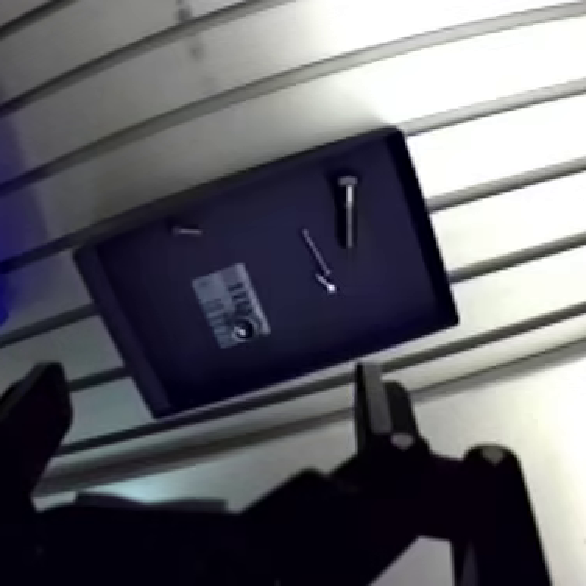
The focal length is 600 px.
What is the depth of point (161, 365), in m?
0.395
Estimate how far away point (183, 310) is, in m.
0.382
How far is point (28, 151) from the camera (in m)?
0.350
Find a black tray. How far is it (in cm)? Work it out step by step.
Location: (195, 367)
Endpoints: (109, 328), (428, 222)
Size in pixels = sqrt((428 - 109)^2 + (328 - 222)^2) = 336 px
Physical size ≈ 20.8 cm
Depth = focal length * physical size / size in pixels = 600 * 20.8 / 336 = 37.1 cm
